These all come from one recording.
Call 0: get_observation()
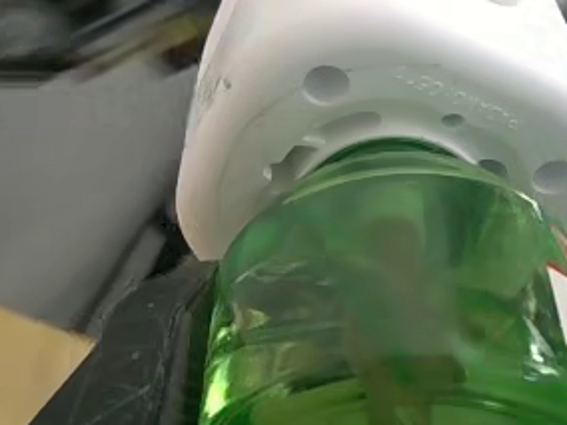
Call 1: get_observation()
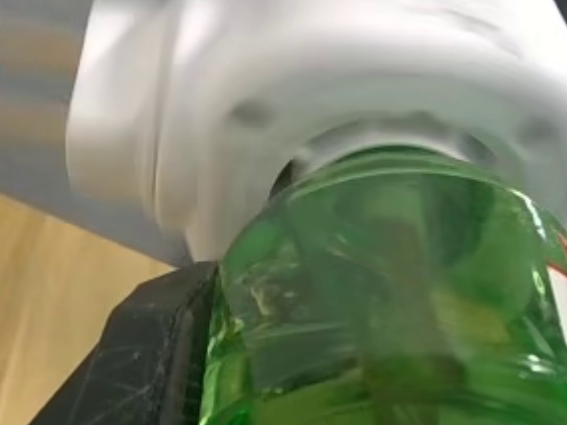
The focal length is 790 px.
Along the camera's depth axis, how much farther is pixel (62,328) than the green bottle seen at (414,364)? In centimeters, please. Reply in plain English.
34.8 cm, approximately.
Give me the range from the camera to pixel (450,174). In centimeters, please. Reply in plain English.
Depth: 8.3 cm.
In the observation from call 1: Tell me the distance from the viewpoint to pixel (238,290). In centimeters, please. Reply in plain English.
Estimated at 8.1 cm.
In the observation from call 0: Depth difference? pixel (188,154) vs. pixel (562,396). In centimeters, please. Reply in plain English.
Around 3.7 cm, I think.
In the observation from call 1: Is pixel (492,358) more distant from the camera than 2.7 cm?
Yes
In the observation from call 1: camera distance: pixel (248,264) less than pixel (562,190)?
Yes
